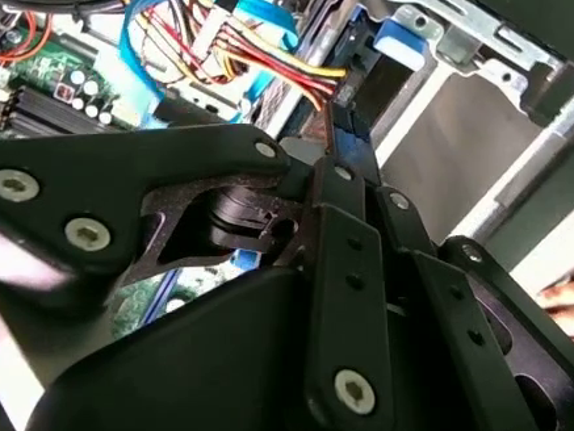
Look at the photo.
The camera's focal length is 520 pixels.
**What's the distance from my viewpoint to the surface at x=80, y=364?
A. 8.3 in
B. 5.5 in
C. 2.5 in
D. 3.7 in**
C

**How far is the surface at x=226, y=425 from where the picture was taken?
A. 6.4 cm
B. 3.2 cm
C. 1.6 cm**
A

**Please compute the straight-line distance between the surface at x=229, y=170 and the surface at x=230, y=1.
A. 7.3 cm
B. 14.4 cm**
A

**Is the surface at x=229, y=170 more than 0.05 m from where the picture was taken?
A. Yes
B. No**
A

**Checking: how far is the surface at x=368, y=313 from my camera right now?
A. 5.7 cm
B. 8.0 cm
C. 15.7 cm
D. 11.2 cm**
B

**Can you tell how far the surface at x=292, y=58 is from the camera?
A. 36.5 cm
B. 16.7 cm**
B

